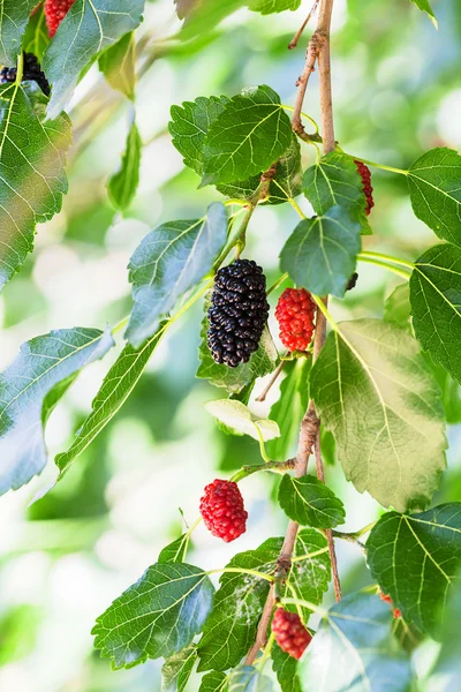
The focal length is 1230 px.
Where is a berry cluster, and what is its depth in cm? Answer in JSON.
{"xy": [237, 313], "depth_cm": 30.8}
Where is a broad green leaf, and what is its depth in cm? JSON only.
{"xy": [382, 412], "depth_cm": 29.5}
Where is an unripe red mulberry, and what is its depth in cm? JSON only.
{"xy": [224, 510], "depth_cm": 34.0}
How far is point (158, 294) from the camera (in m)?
0.28
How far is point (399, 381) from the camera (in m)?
0.29
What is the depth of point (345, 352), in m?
0.30
